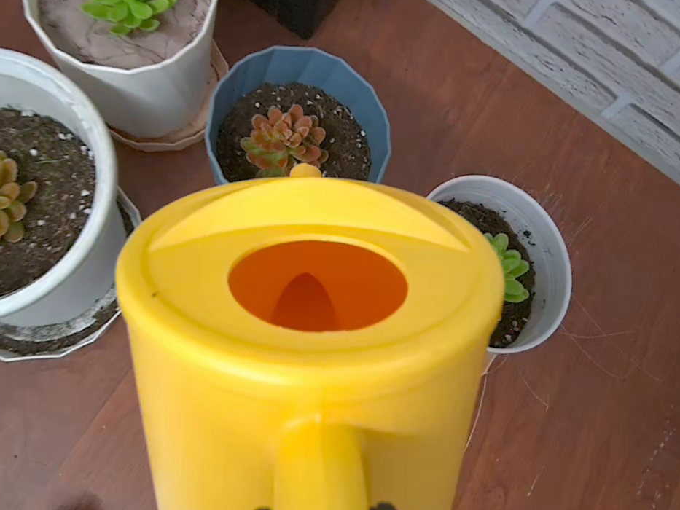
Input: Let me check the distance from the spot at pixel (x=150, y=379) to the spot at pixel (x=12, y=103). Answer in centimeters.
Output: ~34.5 centimeters
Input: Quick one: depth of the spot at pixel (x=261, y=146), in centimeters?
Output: ~37.0 centimeters
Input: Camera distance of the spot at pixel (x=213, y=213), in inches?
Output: ~5.1 inches
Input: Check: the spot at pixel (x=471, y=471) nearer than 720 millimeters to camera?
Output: yep
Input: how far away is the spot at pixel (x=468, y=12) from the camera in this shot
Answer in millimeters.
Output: ~613 millimeters
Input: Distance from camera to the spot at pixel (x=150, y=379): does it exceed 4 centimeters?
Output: yep
